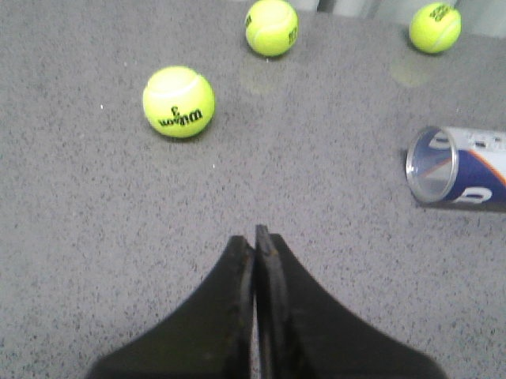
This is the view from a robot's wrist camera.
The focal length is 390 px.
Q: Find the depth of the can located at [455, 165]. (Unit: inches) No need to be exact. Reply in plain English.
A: The camera is separated from the can located at [455, 165] by 14 inches.
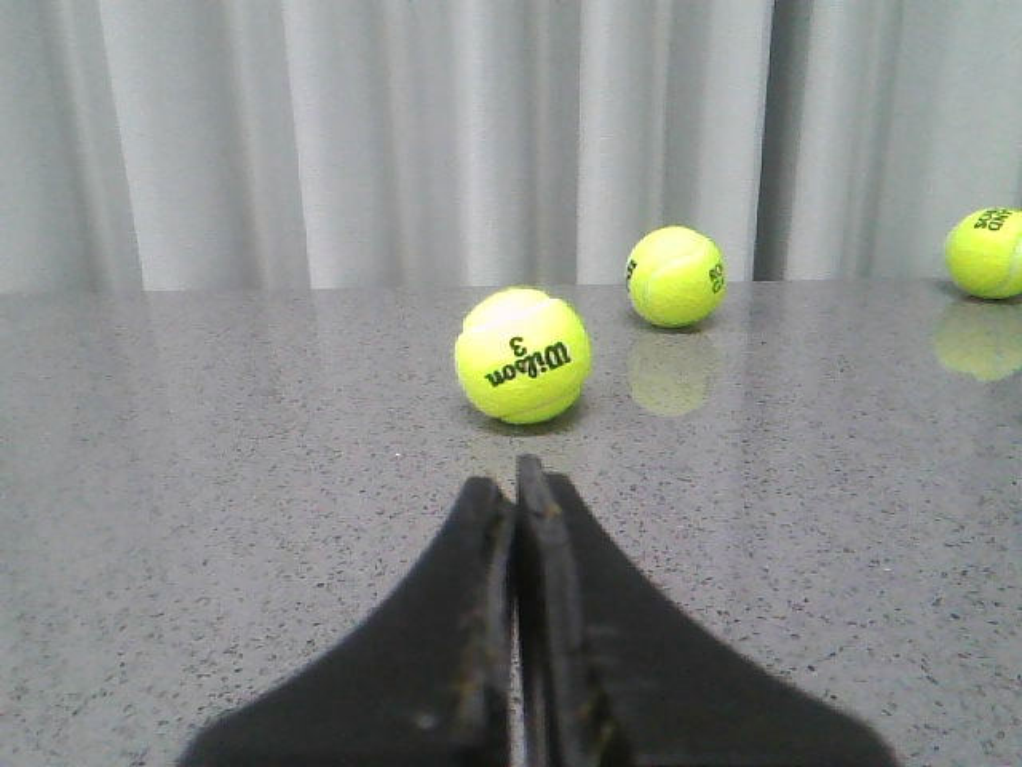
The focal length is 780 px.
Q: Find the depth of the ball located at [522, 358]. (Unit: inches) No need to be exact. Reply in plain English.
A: The camera is separated from the ball located at [522, 358] by 14 inches.
